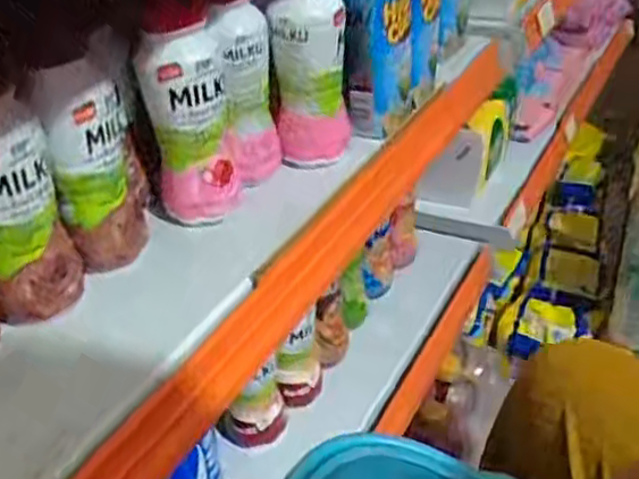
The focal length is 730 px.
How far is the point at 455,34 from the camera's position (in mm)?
671

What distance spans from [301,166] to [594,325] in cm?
70.3

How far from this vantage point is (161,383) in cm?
35.9

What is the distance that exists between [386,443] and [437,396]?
18.43 inches

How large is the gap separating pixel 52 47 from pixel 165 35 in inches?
2.53

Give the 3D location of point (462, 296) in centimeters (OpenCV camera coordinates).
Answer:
(15.5, 6.2, 79.6)

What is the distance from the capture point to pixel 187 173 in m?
0.45

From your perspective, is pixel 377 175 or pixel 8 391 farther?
pixel 377 175

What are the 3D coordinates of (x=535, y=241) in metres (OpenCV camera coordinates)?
(0.362, 0.003, 1.235)

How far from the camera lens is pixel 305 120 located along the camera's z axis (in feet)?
1.67

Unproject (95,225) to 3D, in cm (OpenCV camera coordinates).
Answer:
(-12.9, -0.8, 41.6)

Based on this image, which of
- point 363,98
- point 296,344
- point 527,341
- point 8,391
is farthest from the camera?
point 527,341

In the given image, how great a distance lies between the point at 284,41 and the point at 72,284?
0.21m

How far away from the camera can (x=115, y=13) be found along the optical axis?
407mm

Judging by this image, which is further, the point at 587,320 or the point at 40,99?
the point at 587,320

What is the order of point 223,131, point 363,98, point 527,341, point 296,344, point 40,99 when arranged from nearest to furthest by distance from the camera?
point 40,99 < point 223,131 < point 363,98 < point 296,344 < point 527,341

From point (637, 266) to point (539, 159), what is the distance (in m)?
0.25

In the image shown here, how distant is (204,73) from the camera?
1.382 feet

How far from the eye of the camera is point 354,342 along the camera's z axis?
0.75 meters

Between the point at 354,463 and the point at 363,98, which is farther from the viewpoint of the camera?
the point at 363,98

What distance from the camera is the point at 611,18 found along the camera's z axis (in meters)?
1.43

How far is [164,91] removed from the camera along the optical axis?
42.0 centimetres

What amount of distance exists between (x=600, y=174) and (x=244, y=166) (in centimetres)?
113.5
